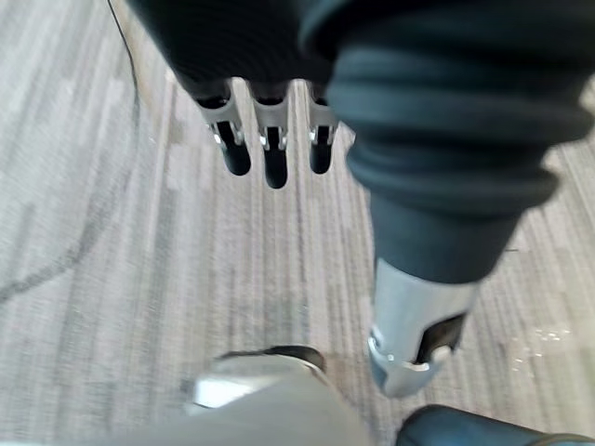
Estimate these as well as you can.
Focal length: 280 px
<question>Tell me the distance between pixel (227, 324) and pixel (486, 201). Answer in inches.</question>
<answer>~20.1 in</answer>
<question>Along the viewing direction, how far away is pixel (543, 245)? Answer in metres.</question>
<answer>~0.658 m</answer>
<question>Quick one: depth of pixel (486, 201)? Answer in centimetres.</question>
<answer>~5.0 cm</answer>
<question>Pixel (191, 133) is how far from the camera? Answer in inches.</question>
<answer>~24.9 in</answer>
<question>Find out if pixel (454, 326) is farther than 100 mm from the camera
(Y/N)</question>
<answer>N</answer>
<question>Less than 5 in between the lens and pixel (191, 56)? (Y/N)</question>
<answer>Y</answer>
